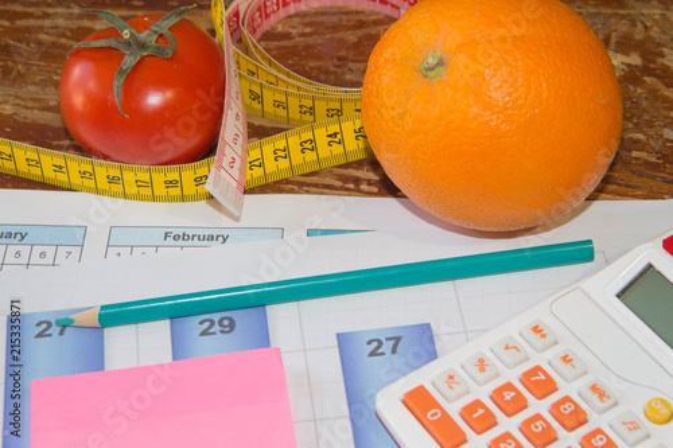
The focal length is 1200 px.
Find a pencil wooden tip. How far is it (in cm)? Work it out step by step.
Location: (82, 319)
Opposite edges: (57, 323), (97, 316)
Span in pixels = sqrt((97 - 57)^2 + (323 - 316)^2) = 41 px
Actual span: about 1.3 cm
Depth = focal length * actual span / span in pixels = 1200 * 1.3 / 41 = 38.0 cm
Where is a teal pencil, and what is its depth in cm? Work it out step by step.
Location: (331, 284)
Opposite edges: (57, 320), (590, 248)
Span in pixels = sqrt((590 - 57)^2 + (320 - 248)^2) = 538 px
Actual span: about 18.2 cm
Depth = focal length * actual span / span in pixels = 1200 * 18.2 / 538 = 40.6 cm
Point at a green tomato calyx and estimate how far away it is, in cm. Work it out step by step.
Location: (135, 42)
Opposite edges: (69, 54), (195, 6)
Span in pixels = sqrt((195 - 69)^2 + (54 - 6)^2) = 135 px
Actual span: about 4.8 cm
Depth = focal length * actual span / span in pixels = 1200 * 4.8 / 135 = 42.7 cm
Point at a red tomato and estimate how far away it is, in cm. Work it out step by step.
Location: (146, 98)
Opposite edges: (61, 109), (224, 88)
Span in pixels = sqrt((224 - 61)^2 + (109 - 88)^2) = 164 px
Actual span: about 5.9 cm
Depth = focal length * actual span / span in pixels = 1200 * 5.9 / 164 = 43.2 cm
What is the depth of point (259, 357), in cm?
39.1
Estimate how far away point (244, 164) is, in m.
0.438
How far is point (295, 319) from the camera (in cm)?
40.5
